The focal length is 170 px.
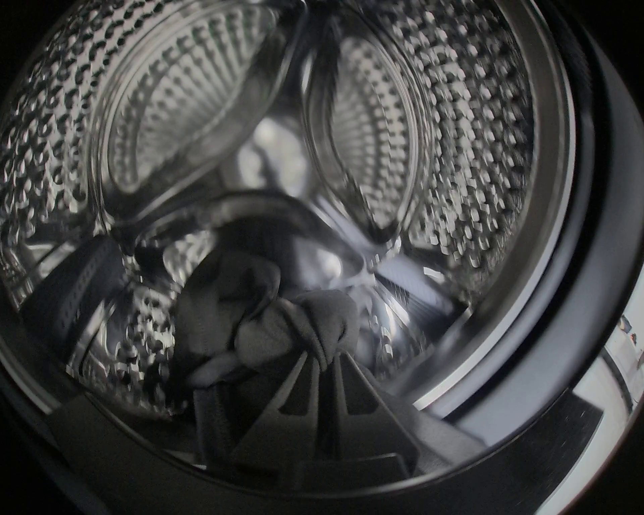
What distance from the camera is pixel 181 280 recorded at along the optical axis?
0.23 meters

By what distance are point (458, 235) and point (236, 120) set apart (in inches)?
12.49

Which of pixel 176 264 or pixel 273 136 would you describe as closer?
pixel 273 136

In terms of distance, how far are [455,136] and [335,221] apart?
0.731 feet

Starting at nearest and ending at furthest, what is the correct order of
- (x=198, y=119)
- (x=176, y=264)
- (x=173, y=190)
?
(x=198, y=119) < (x=173, y=190) < (x=176, y=264)

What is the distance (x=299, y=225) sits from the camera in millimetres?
237

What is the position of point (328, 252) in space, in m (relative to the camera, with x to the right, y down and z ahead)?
(0.009, -0.008, 0.288)

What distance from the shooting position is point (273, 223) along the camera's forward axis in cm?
22.3

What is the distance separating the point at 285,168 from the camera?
7.28 inches

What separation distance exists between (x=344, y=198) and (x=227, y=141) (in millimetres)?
163

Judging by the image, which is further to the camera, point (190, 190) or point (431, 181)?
point (431, 181)

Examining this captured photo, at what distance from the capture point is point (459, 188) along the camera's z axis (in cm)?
20.5

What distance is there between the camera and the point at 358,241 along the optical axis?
11.52 inches

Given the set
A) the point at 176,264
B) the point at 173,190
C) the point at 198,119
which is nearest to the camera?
the point at 198,119

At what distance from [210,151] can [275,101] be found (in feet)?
0.28

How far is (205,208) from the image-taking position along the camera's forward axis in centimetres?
18.2

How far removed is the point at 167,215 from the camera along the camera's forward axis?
0.17 metres

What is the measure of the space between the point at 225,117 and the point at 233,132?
0.067 feet

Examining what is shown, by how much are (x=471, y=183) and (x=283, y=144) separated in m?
0.25

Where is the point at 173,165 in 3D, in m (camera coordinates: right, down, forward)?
(-0.169, -0.105, 0.146)

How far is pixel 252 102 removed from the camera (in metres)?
0.14

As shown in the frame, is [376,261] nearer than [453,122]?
No

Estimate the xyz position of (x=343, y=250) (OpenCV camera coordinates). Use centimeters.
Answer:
(3.5, -1.1, 29.4)
